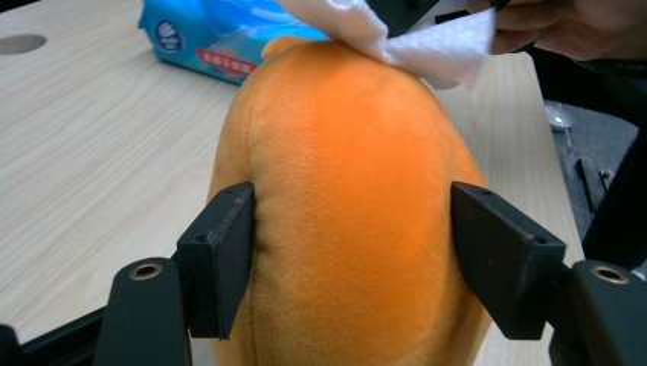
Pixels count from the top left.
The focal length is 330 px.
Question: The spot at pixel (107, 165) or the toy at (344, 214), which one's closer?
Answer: The toy at (344, 214).

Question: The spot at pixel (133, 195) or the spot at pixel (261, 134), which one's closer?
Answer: The spot at pixel (261, 134).

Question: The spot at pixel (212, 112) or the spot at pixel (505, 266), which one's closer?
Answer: The spot at pixel (505, 266).

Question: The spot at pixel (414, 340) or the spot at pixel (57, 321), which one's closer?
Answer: The spot at pixel (414, 340).

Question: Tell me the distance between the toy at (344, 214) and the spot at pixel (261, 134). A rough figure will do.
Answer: 0.03m.

